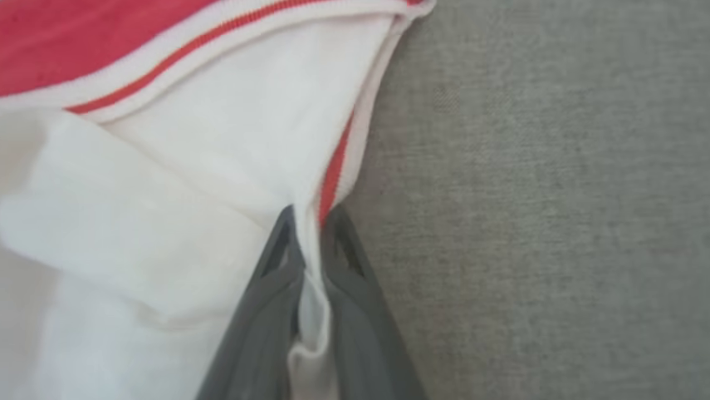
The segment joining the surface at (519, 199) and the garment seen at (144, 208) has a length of 4.1 inches.
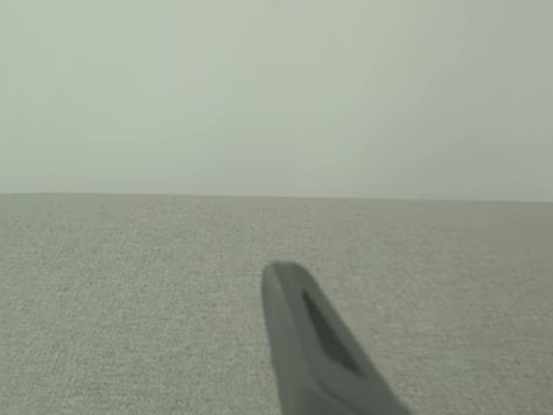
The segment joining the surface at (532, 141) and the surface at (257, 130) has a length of 9.9 inches.
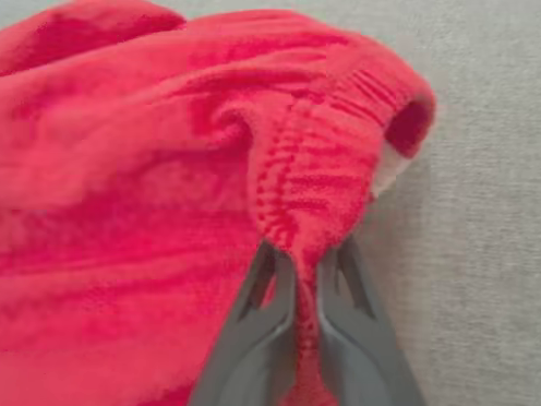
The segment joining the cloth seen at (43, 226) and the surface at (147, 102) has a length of 2.0 inches.
